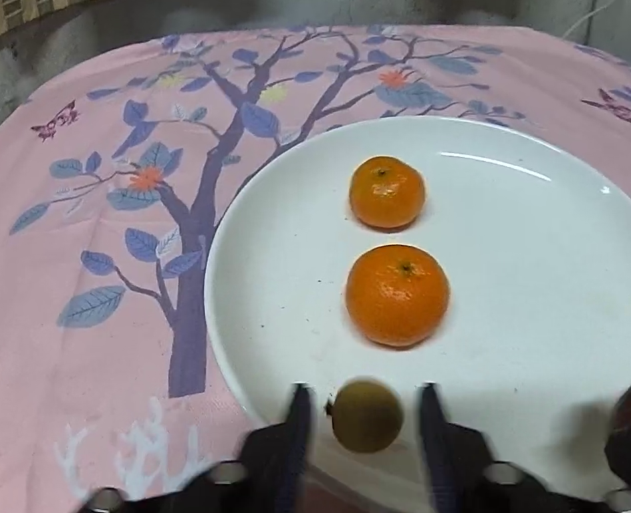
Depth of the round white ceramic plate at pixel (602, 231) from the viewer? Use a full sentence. Along the camera's viewing axis, the round white ceramic plate at pixel (602, 231) is 8.4 inches out.
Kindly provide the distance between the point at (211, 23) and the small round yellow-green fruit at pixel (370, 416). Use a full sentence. The point at (211, 23) and the small round yellow-green fruit at pixel (370, 416) sit about 37.6 inches from each other.
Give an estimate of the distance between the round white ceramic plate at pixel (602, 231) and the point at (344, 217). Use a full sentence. The point at (344, 217) lies at a distance from the round white ceramic plate at pixel (602, 231) of about 6.5 inches.
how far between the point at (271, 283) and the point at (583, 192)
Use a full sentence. In the real scene, the point at (271, 283) and the point at (583, 192) are separated by 8.2 inches, point to point.
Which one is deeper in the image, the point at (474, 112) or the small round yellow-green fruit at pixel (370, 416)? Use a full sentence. Out of the small round yellow-green fruit at pixel (370, 416) and the point at (474, 112), the one further from the camera is the point at (474, 112).
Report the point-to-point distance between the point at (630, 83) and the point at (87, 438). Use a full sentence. The straight-line distance between the point at (630, 83) and the point at (87, 438) is 26.3 inches.
